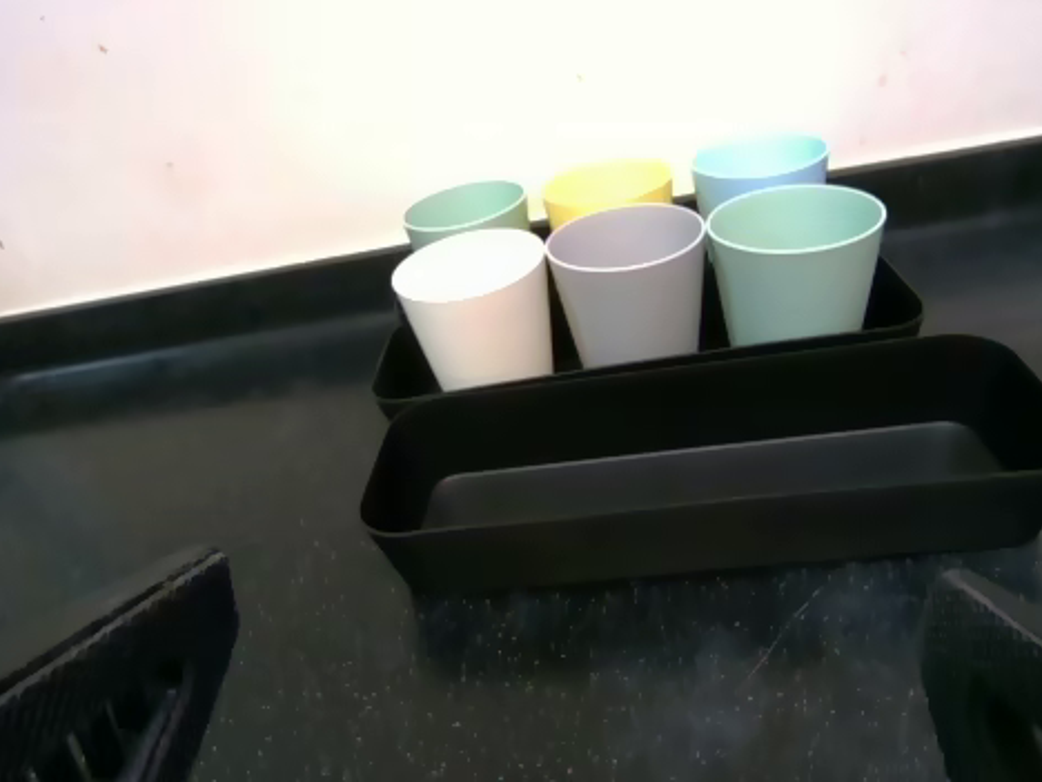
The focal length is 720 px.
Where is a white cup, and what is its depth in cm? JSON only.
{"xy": [497, 310], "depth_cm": 33.3}
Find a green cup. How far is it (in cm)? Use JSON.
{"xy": [829, 221], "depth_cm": 35.9}
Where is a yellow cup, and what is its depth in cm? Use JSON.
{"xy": [611, 183], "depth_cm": 43.6}
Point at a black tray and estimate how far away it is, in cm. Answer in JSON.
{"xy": [882, 448], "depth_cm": 31.1}
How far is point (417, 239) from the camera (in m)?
0.42
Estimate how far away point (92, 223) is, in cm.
49.2
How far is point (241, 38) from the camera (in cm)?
43.3
